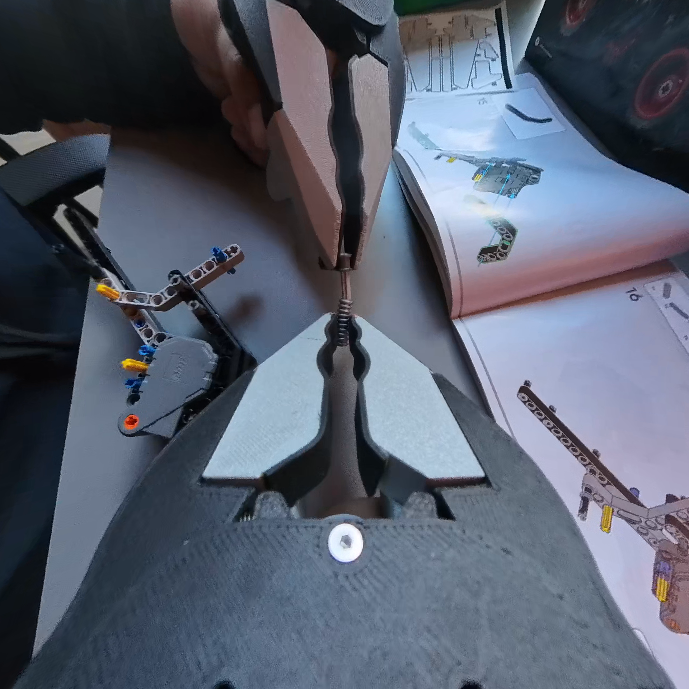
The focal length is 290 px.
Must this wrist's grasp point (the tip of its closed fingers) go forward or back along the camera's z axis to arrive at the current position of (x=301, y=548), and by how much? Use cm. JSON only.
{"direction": "back", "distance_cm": 10.4}

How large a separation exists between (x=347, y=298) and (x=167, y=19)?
20.7cm

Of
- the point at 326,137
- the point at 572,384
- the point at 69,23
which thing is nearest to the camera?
the point at 326,137

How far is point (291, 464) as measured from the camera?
67 mm

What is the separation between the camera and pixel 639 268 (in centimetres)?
16.2

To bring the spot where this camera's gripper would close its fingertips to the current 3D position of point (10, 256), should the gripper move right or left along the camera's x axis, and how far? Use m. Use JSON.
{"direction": "left", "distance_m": 0.229}

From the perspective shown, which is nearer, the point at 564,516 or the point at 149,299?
the point at 564,516

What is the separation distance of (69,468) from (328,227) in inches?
7.43

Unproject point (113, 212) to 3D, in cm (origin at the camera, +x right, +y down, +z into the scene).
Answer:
(-17.7, -10.1, 22.1)

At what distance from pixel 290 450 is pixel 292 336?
0.11 metres

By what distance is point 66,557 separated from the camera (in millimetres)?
143

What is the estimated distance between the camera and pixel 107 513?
148 millimetres

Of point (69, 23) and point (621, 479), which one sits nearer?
point (621, 479)

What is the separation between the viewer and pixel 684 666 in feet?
0.36

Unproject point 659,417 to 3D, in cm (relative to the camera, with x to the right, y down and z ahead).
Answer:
(15.0, 3.5, 13.7)

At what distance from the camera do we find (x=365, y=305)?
17.5 centimetres

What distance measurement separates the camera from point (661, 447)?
13.3cm

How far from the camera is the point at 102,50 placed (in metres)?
0.20

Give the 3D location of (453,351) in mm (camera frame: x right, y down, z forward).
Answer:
(61, 4, 161)

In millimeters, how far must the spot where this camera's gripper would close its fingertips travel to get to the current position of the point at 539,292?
109

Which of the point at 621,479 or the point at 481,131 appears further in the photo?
the point at 481,131

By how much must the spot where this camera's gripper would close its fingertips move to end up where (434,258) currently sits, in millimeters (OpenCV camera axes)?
(52, -35, 12)

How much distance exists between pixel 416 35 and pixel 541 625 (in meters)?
0.38

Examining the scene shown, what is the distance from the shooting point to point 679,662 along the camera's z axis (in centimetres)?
10.9

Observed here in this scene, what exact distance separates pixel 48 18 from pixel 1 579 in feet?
1.13

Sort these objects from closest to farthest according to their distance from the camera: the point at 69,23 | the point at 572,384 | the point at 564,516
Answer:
the point at 564,516 < the point at 572,384 < the point at 69,23

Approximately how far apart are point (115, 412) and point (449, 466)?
0.19 metres
